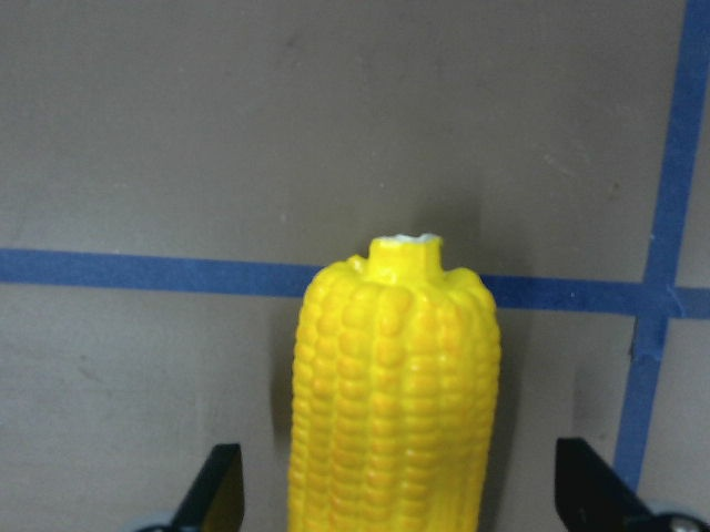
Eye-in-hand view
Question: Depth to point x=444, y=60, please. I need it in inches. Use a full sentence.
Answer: The distance between the lens and point x=444, y=60 is 5.6 in.

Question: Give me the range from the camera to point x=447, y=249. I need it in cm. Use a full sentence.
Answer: Measured from the camera, point x=447, y=249 is 15.2 cm away.

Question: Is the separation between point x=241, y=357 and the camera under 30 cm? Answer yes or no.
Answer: yes

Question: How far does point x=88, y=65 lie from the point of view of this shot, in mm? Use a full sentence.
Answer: Seen from the camera, point x=88, y=65 lies at a depth of 139 mm.

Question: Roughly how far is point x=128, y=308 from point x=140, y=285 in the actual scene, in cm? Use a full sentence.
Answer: As the crow flies, point x=128, y=308 to point x=140, y=285 is 0.8 cm.

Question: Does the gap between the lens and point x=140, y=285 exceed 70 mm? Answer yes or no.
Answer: yes

